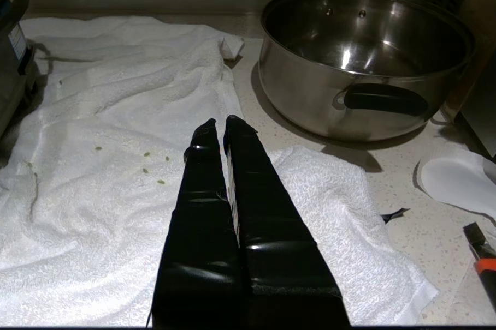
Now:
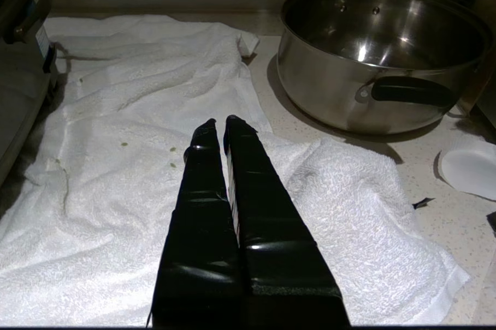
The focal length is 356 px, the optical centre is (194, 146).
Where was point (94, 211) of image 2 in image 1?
[61, 217]
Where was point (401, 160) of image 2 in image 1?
[380, 168]
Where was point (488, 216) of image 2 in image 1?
[465, 227]
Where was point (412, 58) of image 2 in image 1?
[397, 62]
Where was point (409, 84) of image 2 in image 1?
[383, 92]
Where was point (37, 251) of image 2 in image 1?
[0, 258]
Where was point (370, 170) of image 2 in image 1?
[338, 181]
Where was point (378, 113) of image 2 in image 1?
[356, 120]
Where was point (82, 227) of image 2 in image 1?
[47, 233]
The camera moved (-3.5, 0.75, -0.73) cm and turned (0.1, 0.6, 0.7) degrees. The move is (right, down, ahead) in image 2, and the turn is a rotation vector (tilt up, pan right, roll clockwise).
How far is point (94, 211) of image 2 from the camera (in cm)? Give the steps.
Same point in image 1: (61, 217)
Lens distortion: small
Without the rotation = (61, 217) rotated by (-0.1, -0.6, -0.7) degrees = (58, 220)
Shift in x = 58 − 94 = -36 px
Pixels from centre = 58 − 194 = -136 px
Depth = (focal length × move right − pixels from centre × move ahead) ÷ shift = (356 × (-3.5) − (-136) × (-0.73)) ÷ (-36) = (-1246 − 99.28) ÷ (-36) = -1345.28 ÷ (-36) = 37.4 cm
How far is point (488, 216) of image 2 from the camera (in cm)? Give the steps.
Same point in image 1: (465, 227)
Lens distortion: small
Without the rotation = (465, 227) rotated by (-0.1, -0.6, -0.7) degrees = (460, 224)
Shift in x = 460 − 488 = -28 px
Pixels from centre = 460 − 194 = 266 px
Depth = (focal length × move right − pixels from centre × move ahead) ÷ shift = (356 × (-3.5) − 266 × (-0.73)) ÷ (-28) = (-1246 − (-194.18)) ÷ (-28) = -1051.82 ÷ (-28) = 37.6 cm
